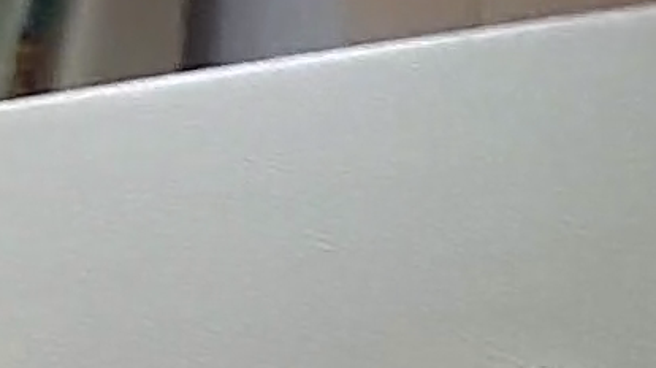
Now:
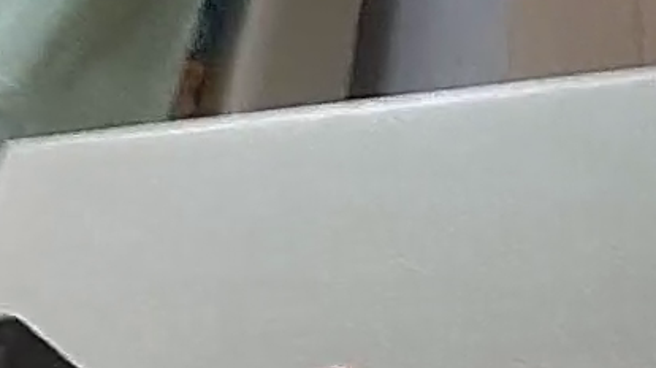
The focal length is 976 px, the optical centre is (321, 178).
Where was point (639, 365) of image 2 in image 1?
[577, 333]
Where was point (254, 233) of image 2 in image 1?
[122, 215]
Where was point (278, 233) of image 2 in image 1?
[150, 213]
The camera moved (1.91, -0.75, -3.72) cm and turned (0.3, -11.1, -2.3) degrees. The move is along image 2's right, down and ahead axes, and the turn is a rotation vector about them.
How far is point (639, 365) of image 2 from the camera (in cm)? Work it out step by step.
Match in image 1: (577, 333)
Lens distortion: too large to triangulate
Depth ~ 24.4 cm
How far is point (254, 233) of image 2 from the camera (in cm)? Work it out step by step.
Match in image 1: (122, 215)
Lens distortion: small
With the camera's turn undone = (122, 215) rotated by (-0.3, 11.1, 2.3) degrees = (312, 215)
Disparity in x = 312 - 254 = 58 px
Pixels from centre = 312 - 321 = -9 px
Depth = (focal length * move right - pixels from centre * move ahead) / disparity = (976 * 1.91 - (-9) * (-3.72)) / 58 = (1864.16 - 33.48) / 58 = 1830.68 / 58 = 31.6 cm
